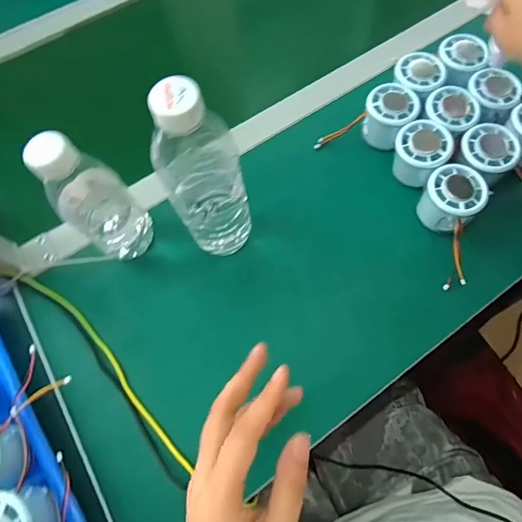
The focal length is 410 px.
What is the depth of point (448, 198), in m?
0.41
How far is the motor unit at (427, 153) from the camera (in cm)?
45.9
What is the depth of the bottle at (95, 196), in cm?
38.5
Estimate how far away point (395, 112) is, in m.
0.46
